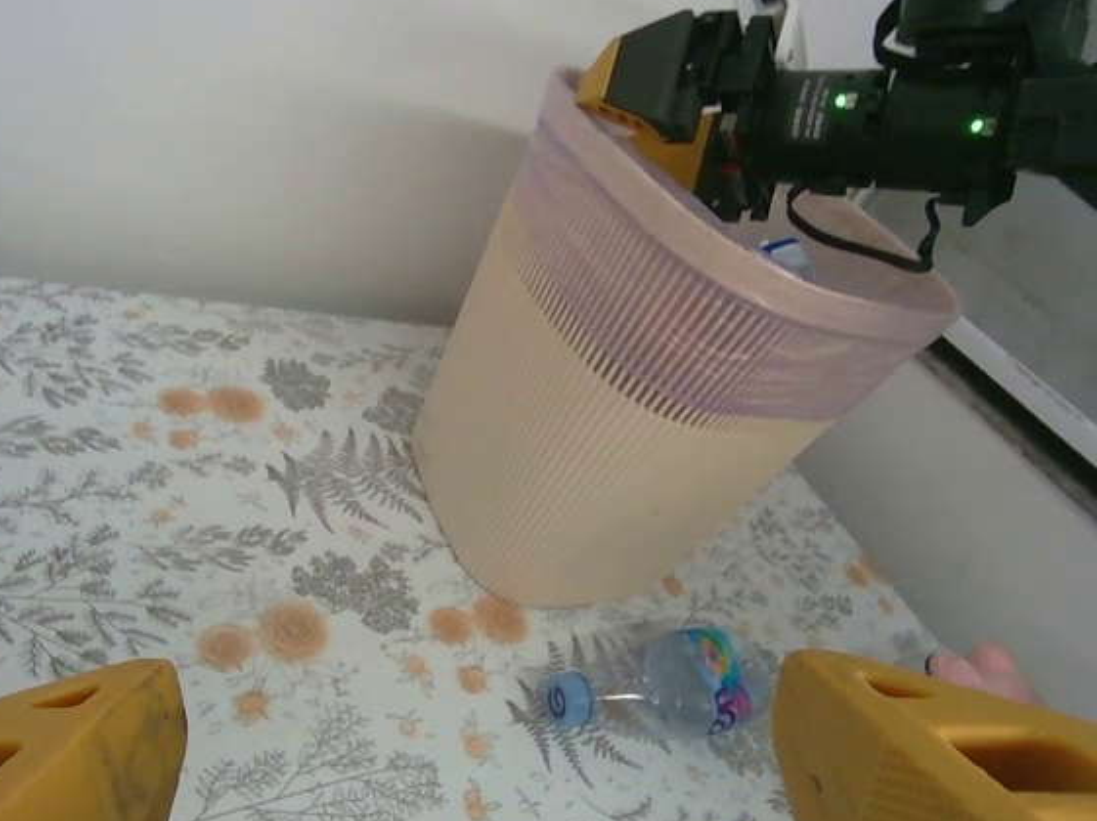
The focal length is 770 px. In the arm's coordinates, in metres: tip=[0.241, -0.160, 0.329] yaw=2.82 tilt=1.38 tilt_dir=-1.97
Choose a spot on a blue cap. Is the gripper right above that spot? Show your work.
Blue cap: pixel (570, 694)
Going straight down, the gripper lands: below the picture
Offset right in the picture ≈ 0.184 m
Offset up in the picture ≈ 0.213 m
Picture right, in the arm's axes = (cos(yaw), sin(yaw)) = (cos(2.82), sin(2.82)) = (-0.949, 0.316)
Picture up, in the arm's axes = (-sin(yaw), cos(yaw)) = (-0.316, -0.949)
Move = offset right × picture right + offset up × picture up = 0.184 × (-0.949, 0.316) + 0.213 × (-0.316, -0.949) = (-0.242, -0.144) m
Target = tip + move = (0.241, -0.160) + (-0.242, -0.144) = (-0.001, -0.304) m
Length of the move = √((-0.242)² + (-0.144)²) = 0.282 m
Lined up (within 0.02 m)? 0.282 ≥ 0.02, so no
